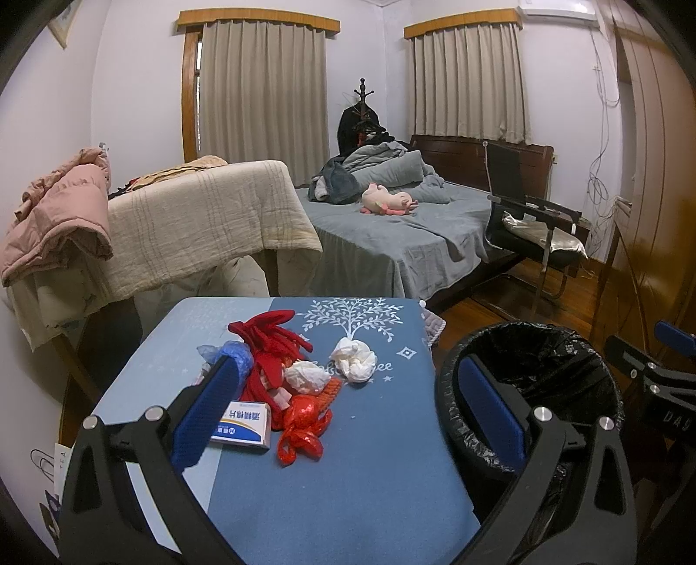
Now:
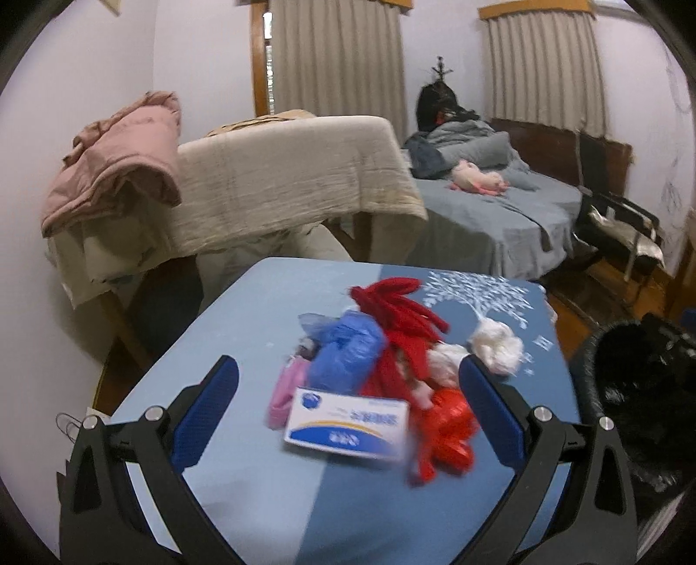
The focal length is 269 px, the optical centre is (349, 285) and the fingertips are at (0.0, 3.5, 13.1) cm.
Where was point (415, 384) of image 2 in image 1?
[276, 391]
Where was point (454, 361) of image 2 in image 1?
[302, 373]
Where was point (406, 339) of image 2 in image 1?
[271, 359]
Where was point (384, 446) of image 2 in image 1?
[251, 434]
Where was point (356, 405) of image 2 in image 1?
[232, 406]
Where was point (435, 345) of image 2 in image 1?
[294, 362]
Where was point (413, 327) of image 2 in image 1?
[277, 350]
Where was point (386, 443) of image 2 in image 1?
[254, 432]
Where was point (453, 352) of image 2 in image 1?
[301, 367]
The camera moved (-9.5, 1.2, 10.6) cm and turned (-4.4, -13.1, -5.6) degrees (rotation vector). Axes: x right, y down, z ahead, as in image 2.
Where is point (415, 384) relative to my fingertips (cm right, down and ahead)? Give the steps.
In image 1: (276, 391)
Lens distortion: too large to triangulate
Depth by eye ≈ 23.8 cm
Right of the camera ≈ 6.3 cm
Down from the camera ≈ 9.4 cm
Offset = (right, down, depth) - fingertips = (6.3, 9.4, 23.8) - (0.0, 3.5, 13.1) = (6.3, 5.9, 10.7) cm
Between the fingers? no
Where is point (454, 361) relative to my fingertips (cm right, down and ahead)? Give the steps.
In image 1: (302, 373)
Lens distortion: too large to triangulate
Depth by eye ≈ 23.9 cm
Right of the camera ≈ 10.2 cm
Down from the camera ≈ 7.3 cm
Offset = (right, down, depth) - fingertips = (10.2, 7.3, 23.9) - (0.0, 3.5, 13.1) = (10.2, 3.8, 10.8) cm
Between the fingers? no
